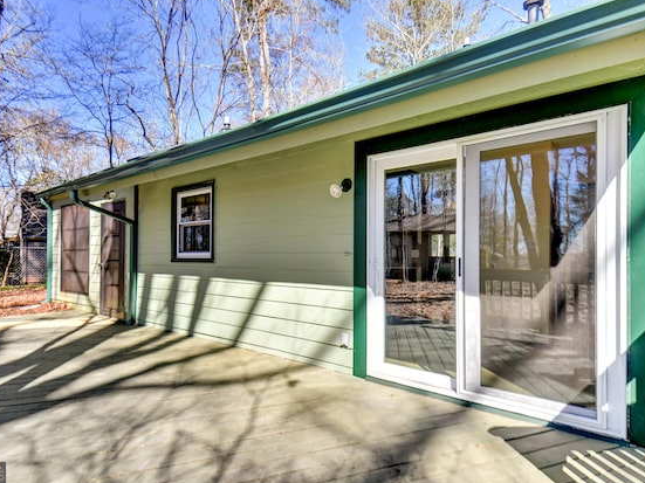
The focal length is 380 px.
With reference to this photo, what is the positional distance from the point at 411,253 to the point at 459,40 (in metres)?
7.54

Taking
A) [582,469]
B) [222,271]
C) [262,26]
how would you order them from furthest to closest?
[262,26] → [222,271] → [582,469]

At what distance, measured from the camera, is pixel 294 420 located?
7.66ft

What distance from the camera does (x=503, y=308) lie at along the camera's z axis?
2544 millimetres

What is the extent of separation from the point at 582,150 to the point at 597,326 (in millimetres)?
1016

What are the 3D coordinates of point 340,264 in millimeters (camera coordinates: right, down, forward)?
(150, 205, 3308)

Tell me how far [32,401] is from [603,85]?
4.13m

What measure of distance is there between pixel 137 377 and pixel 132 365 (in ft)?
1.23

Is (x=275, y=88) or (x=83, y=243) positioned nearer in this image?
(x=83, y=243)

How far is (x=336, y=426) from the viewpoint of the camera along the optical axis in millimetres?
2271

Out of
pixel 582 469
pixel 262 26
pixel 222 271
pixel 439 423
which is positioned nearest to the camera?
pixel 582 469

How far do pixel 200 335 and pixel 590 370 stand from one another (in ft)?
12.6

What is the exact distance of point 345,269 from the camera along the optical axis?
10.7 feet

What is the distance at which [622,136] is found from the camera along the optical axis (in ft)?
6.86

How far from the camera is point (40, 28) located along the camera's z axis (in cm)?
806

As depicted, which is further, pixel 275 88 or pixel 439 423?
pixel 275 88

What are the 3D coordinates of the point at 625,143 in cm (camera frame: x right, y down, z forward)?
(162, -53, 208)

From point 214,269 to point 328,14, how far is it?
324 inches

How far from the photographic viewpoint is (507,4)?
770 cm

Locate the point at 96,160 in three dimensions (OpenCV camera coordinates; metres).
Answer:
(-7.84, -2.80, 12.65)

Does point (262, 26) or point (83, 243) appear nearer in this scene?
point (83, 243)

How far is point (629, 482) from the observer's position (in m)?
1.76

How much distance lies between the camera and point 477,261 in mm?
2562
